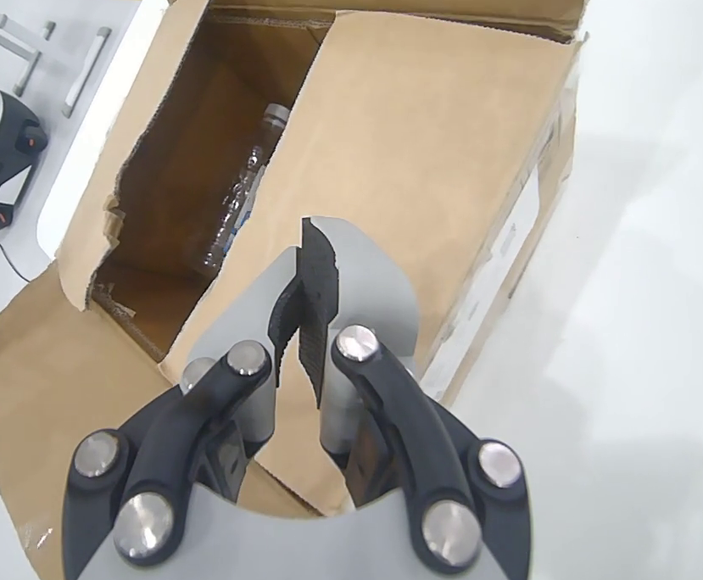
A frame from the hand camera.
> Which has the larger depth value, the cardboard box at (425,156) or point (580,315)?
point (580,315)
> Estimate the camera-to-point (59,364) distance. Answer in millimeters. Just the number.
269
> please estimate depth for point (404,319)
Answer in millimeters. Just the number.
100
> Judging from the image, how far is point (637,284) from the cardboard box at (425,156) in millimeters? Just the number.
197
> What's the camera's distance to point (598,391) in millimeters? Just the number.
287
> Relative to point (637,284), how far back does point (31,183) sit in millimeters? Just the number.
1538
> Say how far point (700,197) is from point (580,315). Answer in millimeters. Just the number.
109
